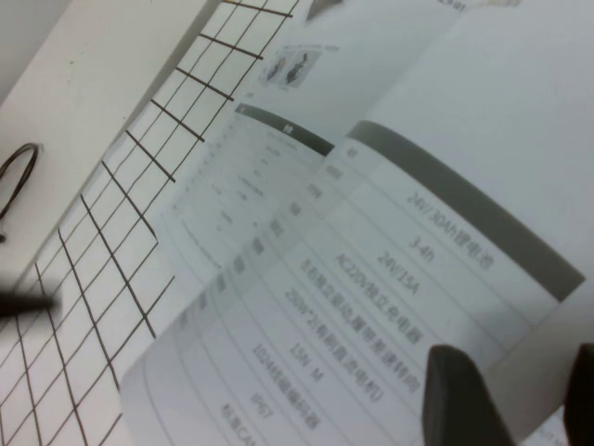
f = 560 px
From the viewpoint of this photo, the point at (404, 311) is 149 mm away.
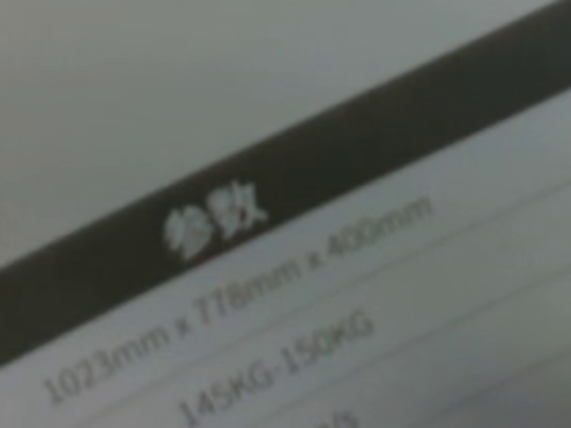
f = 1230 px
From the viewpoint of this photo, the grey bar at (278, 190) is 118 mm away.
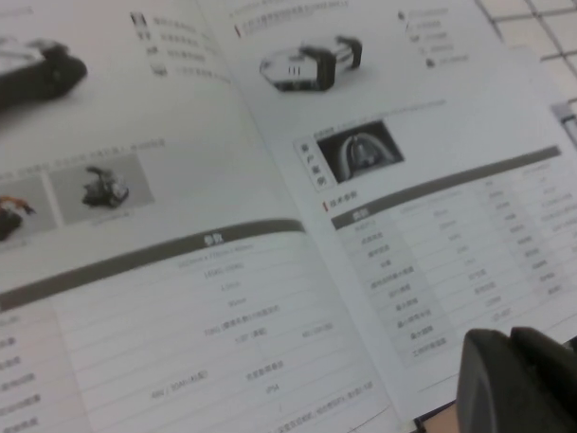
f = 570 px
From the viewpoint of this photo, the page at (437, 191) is 360 mm away.
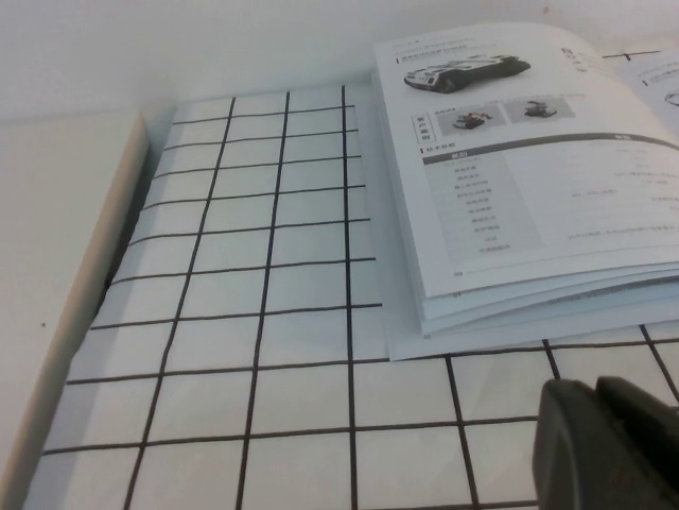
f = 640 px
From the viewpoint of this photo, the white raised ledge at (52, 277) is 400 mm away.
